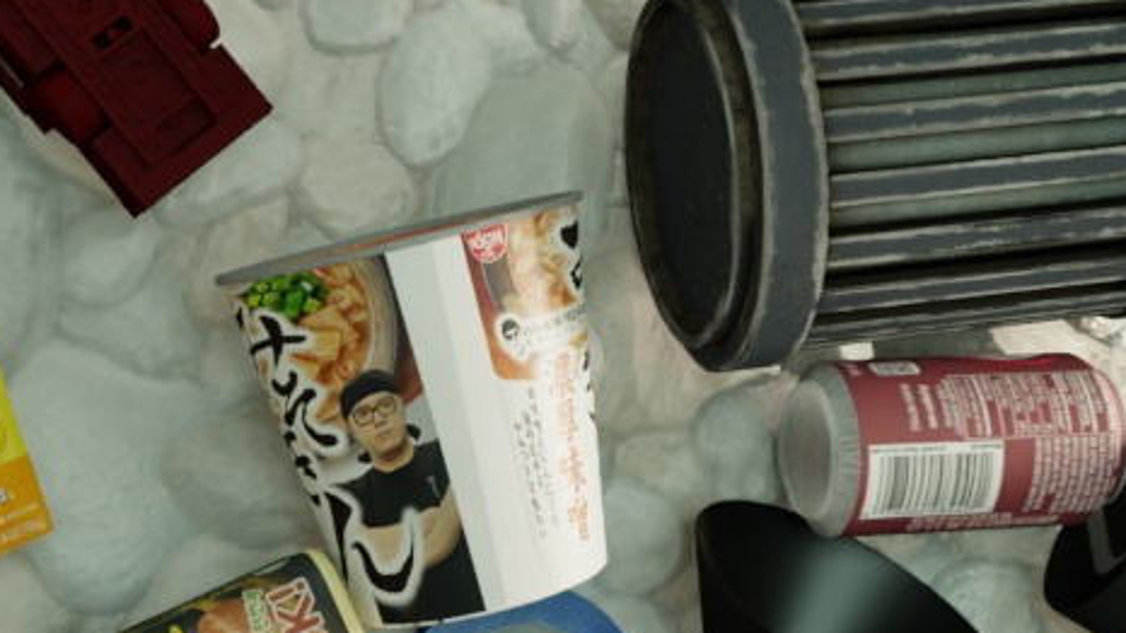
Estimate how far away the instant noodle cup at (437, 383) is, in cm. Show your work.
Edge pixels: (396, 229), (489, 611)
Physical size ≈ 13.0 cm
Apparent size = √((489 − 396)² + (611 − 229)²) = 393 px
Focal length ≈ 2220 px
Distance = focal length × physical size ÷ apparent size = 2220 × 13.0 ÷ 393 = 73.4 cm
